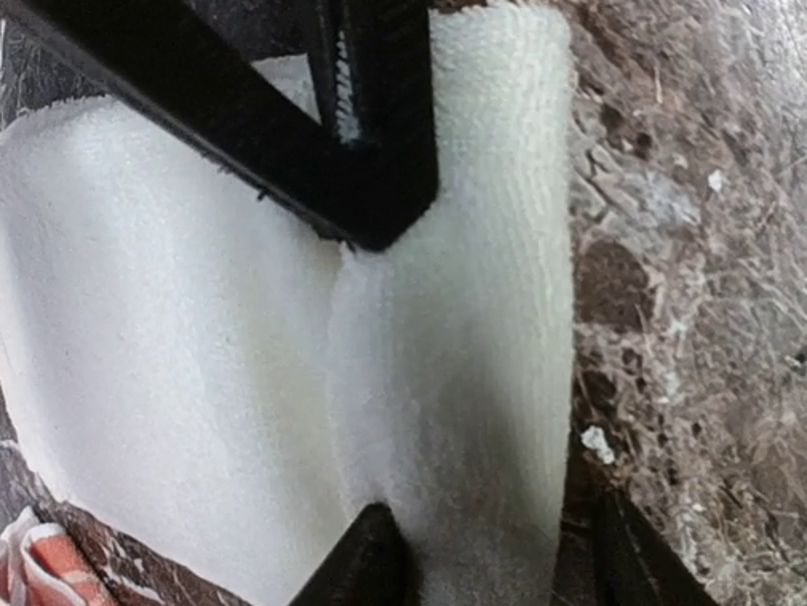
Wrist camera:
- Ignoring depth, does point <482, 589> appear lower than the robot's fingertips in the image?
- Yes.
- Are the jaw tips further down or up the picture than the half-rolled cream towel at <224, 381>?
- The jaw tips are further down in the picture.
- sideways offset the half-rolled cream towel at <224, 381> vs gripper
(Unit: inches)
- Roughly 2.3 in to the left.
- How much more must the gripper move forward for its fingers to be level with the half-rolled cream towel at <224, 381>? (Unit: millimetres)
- Estimated 21 mm.
